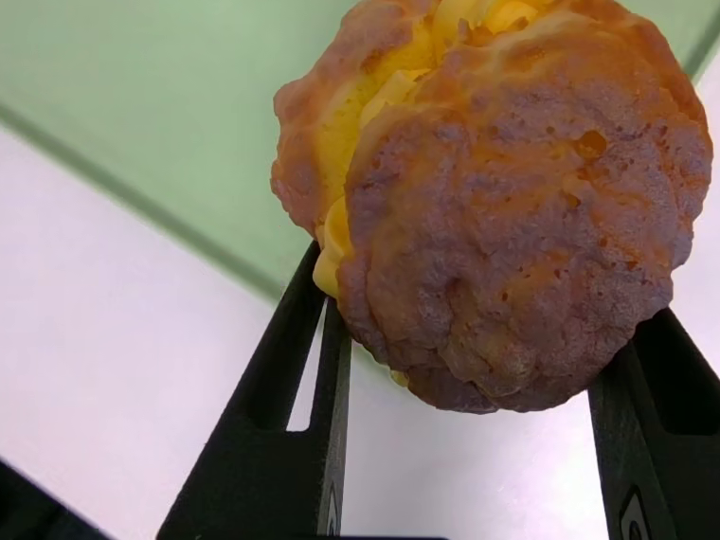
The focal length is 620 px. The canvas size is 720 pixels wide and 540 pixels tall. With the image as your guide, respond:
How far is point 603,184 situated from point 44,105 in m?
0.299

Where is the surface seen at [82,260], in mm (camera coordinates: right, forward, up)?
(-133, 306, 5)

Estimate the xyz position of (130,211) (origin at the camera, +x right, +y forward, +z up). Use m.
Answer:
(-0.108, 0.300, 0.028)

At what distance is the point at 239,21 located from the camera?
0.290 meters

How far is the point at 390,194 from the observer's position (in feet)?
0.303

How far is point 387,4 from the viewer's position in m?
0.106

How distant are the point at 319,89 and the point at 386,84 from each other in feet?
0.048

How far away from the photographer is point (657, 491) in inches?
2.99

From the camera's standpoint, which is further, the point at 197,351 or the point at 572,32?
the point at 197,351

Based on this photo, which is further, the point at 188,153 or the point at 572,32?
the point at 188,153

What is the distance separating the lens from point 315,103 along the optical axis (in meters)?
0.112

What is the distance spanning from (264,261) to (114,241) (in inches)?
2.99

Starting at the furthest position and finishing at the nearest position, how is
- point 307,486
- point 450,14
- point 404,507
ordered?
point 404,507 > point 450,14 > point 307,486

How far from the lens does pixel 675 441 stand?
8.0cm

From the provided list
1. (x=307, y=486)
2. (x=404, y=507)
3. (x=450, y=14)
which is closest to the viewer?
(x=307, y=486)

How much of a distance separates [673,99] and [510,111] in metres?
0.026

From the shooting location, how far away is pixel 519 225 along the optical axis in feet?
0.273

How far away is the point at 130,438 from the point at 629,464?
0.266 metres

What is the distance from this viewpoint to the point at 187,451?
29.7 cm

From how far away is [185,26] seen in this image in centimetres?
29.5

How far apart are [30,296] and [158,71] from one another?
4.95 inches

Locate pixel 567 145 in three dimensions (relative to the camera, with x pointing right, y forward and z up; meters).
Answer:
(0.029, 0.084, 0.017)
